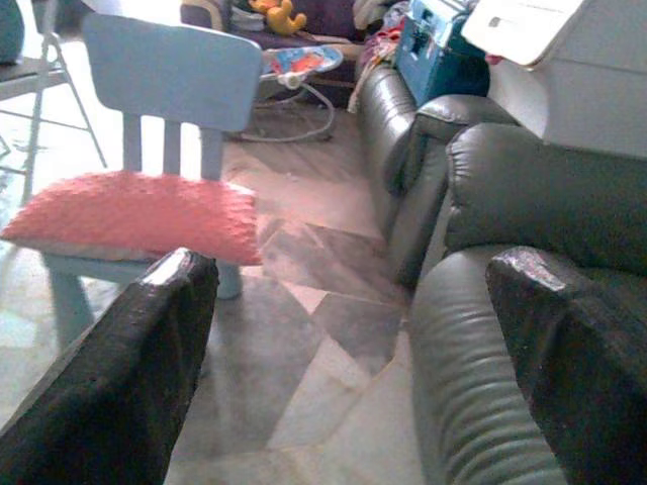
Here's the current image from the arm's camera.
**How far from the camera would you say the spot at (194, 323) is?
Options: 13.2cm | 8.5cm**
8.5cm

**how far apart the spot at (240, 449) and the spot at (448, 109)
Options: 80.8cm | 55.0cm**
80.8cm

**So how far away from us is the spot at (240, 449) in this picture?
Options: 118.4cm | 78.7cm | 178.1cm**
78.7cm

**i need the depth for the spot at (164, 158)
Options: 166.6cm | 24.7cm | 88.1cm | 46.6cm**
88.1cm

